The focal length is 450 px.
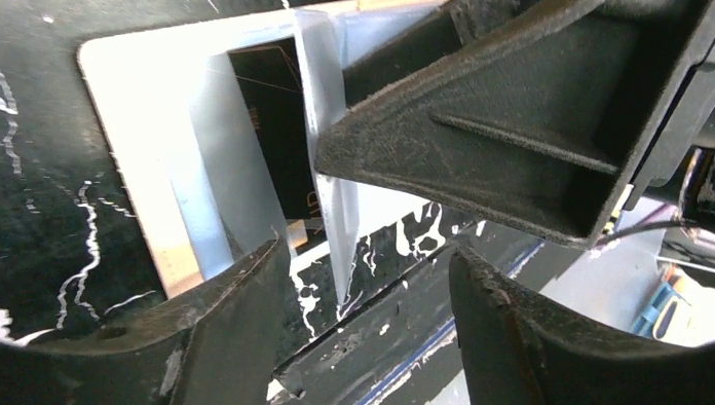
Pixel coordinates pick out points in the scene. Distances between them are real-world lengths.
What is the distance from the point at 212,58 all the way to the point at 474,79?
0.281 ft

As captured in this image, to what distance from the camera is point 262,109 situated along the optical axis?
0.532ft

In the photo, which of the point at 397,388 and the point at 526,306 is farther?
the point at 397,388

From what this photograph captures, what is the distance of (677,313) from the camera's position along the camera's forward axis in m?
0.69

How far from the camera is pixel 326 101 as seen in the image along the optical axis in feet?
0.52

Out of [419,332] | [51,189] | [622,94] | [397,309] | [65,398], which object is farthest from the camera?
[419,332]

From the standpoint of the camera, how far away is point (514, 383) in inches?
3.02

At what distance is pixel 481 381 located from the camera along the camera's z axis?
0.10 m

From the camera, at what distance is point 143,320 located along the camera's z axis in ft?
0.27

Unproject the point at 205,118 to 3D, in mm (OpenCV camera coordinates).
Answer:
(-51, -28, 151)

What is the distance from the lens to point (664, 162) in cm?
11.9

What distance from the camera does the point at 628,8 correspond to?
0.311ft

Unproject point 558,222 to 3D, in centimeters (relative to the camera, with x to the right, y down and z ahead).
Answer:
(5.6, 0.6, 12.2)

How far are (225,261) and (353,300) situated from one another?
84 millimetres

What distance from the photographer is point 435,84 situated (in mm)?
114

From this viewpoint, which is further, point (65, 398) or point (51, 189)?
point (51, 189)

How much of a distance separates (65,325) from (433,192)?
0.409 feet

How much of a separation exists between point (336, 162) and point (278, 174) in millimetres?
55

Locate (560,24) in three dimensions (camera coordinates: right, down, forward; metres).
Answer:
(0.047, -0.041, 0.099)

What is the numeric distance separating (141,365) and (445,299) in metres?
0.26

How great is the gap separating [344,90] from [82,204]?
0.10 meters

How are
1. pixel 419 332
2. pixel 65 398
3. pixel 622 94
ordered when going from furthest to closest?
pixel 419 332, pixel 622 94, pixel 65 398
